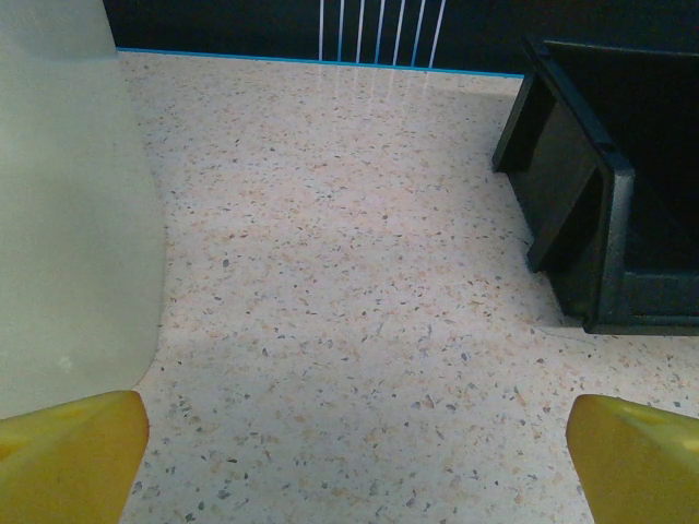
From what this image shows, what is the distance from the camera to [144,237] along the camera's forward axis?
0.590 feet

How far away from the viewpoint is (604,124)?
11.40 inches

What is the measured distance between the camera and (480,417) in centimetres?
17.6

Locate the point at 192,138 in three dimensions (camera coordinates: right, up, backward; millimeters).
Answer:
(-108, 85, -293)

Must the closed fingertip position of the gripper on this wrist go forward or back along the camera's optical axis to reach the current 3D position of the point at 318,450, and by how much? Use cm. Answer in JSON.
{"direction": "forward", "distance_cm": 6.9}

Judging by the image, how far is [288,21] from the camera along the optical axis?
39.5cm

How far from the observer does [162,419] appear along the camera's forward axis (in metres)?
0.164

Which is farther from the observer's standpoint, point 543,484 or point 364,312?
point 364,312

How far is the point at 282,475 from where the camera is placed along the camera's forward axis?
6.10 inches

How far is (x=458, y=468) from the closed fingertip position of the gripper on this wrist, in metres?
0.091

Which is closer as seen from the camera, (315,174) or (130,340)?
(130,340)

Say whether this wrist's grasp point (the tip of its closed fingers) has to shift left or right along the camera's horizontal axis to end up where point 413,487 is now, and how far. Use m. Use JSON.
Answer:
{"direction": "right", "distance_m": 0.022}

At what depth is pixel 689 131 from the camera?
26.3cm

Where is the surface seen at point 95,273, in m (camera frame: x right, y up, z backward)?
(-0.080, -0.004, -0.134)

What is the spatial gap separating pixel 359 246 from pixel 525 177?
11.7 centimetres

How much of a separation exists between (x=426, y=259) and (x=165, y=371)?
0.459 ft

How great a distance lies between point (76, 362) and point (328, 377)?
0.307ft

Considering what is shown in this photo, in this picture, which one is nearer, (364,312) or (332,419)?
(332,419)

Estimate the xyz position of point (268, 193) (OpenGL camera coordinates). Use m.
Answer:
(-0.050, 0.041, -0.259)

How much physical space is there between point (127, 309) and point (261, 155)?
158mm

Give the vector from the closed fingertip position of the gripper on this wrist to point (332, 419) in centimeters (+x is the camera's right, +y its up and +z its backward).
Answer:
(-0.8, -2.9, -7.7)

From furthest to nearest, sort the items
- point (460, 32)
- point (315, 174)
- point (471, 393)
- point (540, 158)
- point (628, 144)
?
point (460, 32) → point (628, 144) → point (315, 174) → point (540, 158) → point (471, 393)

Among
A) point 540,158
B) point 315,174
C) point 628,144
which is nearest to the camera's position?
point 540,158

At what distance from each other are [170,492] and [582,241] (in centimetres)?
20.2

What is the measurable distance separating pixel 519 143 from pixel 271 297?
7.30 inches

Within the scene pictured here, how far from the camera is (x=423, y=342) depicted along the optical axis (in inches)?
7.78

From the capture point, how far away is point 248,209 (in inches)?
9.79
